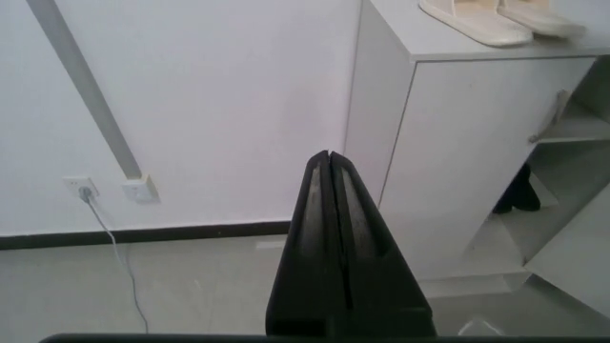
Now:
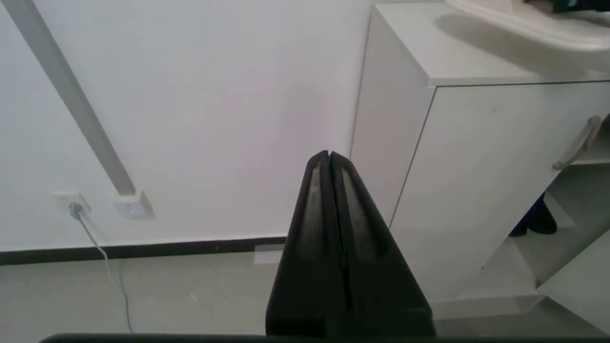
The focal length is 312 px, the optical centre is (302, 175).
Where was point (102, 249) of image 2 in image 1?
[111, 233]
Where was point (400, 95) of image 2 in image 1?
[388, 75]
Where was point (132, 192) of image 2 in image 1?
[139, 177]
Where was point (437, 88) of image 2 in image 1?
[418, 63]
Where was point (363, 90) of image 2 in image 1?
[356, 76]
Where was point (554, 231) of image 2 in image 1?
[537, 208]
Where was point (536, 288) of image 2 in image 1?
[523, 265]
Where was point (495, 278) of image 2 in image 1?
[485, 257]
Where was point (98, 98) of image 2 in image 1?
[108, 85]
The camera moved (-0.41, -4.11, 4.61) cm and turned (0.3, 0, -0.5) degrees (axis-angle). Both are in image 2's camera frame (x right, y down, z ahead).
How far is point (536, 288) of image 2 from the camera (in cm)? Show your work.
Match in image 1: (523, 265)
Lens distortion: small
Without the rotation = (523, 265) rotated by (-0.3, 0, 0.5) degrees = (523, 269)
Parallax in y = 269 - 288 = -19 px
Pixels from centre = 269 - 175 = 94 px
Depth = (focal length * move down - pixels from centre * move ahead) / parallax = (312 * (-4.11) - 94 * 4.61) / (-19) = (-1282.32 - 433.34) / (-19) = -1715.66 / (-19) = 90.3 cm
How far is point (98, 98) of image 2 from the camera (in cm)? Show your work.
Match in image 1: (108, 85)
Lens distortion: small
Without the rotation = (108, 85) rotated by (-0.3, 0, 0.5) degrees = (109, 85)
Parallax in y = 85 - 98 = -13 px
Pixels from centre = 85 - 175 = -90 px
Depth = (focal length * move down - pixels from centre * move ahead) / parallax = (312 * (-4.11) - (-90) * 4.61) / (-13) = (-1282.32 - (-414.9)) / (-13) = -867.42 / (-13) = 66.7 cm
